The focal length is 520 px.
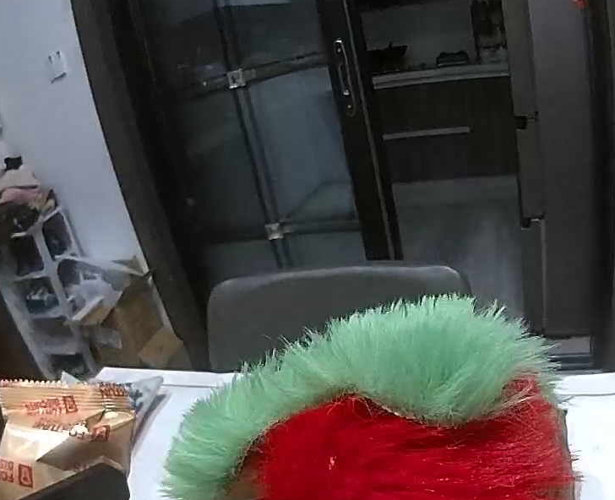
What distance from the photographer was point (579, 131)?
1.343 metres

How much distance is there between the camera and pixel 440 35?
323.6 cm

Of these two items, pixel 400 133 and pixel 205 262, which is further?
pixel 400 133

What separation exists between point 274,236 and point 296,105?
1.468 feet

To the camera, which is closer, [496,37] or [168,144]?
[168,144]

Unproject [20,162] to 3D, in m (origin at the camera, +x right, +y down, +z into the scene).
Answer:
(-1.126, -0.369, 1.799)

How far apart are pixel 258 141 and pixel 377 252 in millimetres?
505

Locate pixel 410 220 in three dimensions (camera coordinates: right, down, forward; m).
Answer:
(0.599, -0.176, 3.028)

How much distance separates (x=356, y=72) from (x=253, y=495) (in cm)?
138.5

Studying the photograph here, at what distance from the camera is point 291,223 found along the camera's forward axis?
5.523 feet

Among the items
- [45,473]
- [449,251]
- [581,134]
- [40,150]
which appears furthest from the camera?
[449,251]

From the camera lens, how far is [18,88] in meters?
1.653

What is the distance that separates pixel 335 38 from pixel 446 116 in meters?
1.957

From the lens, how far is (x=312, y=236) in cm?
168.2

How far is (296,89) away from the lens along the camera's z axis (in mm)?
1473

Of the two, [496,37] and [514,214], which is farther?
[496,37]

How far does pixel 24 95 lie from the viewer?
5.447 feet

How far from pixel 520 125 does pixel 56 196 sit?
1.621 metres

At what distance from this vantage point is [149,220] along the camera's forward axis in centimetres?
173.5

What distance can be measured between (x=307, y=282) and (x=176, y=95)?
3.836ft

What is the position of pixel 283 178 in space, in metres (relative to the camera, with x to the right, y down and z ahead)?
(-0.078, -0.223, 1.620)

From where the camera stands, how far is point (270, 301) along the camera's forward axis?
2.255 feet

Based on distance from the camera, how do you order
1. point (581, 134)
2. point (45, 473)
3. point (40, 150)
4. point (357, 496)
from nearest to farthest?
point (357, 496)
point (45, 473)
point (581, 134)
point (40, 150)
